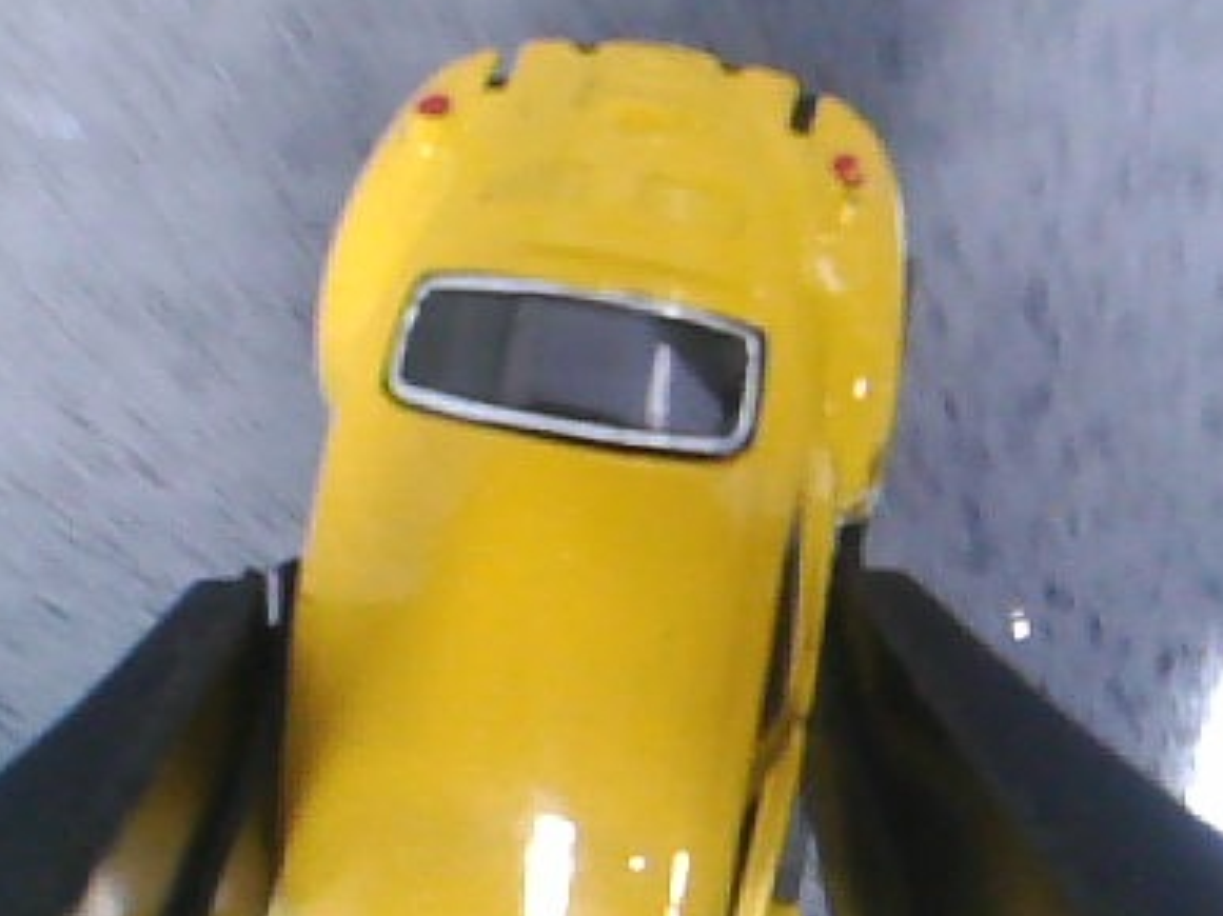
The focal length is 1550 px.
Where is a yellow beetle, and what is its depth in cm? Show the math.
Pixel: (611, 311)
Endpoints: (300, 577), (820, 627)
Apparent size = sqrt((820 - 300)**2 + (627 - 577)**2) = 522 px
Actual size ~ 3.8 cm
Depth = focal length * actual size / apparent size = 1550 * 3.8 / 522 = 11.3 cm
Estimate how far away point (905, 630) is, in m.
0.10
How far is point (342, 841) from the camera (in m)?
0.11
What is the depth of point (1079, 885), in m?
0.07
